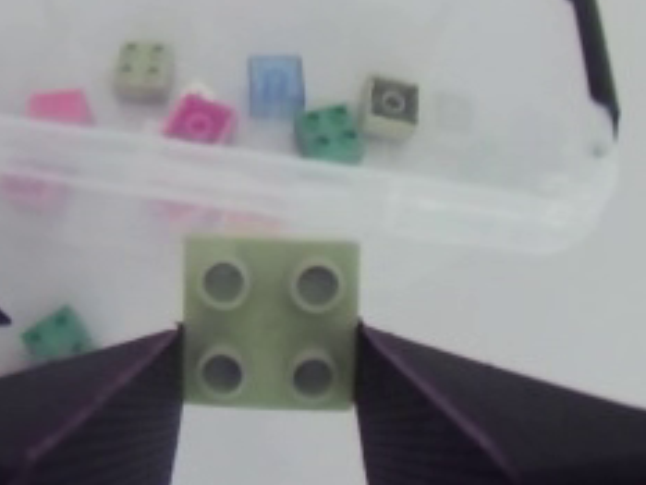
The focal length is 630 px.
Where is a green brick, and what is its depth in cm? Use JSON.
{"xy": [267, 284], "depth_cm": 10.5}
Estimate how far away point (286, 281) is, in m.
0.105
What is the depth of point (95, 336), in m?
0.316
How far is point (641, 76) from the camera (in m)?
0.414
